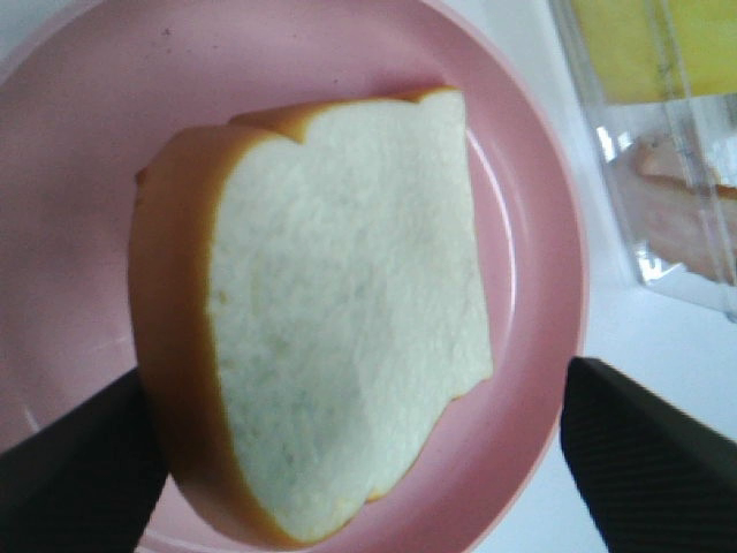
I'd like to know which is nearer the camera: the surface at 95,286 or the surface at 526,219.
a: the surface at 95,286 b: the surface at 526,219
a: the surface at 95,286
I'd like to know which is nearer the camera: the surface at 180,24 or the surface at 424,46.
a: the surface at 424,46 b: the surface at 180,24
b: the surface at 180,24
The surface at 53,407 — depth?
a: 16 cm b: 23 cm
a: 16 cm
Q: distance between the surface at 190,60 and the surface at 526,219?
a: 13 cm b: 6 cm
a: 13 cm
From this vantage point, how far off is the surface at 190,60?
a: 17 cm b: 35 cm
a: 17 cm
How much distance lies between the surface at 60,369 and the surface at 424,46, point to point?
a: 31 cm b: 137 cm c: 15 cm d: 65 cm
c: 15 cm
For this image, determine the depth of the surface at 60,369.
a: 35 cm b: 16 cm c: 8 cm
b: 16 cm
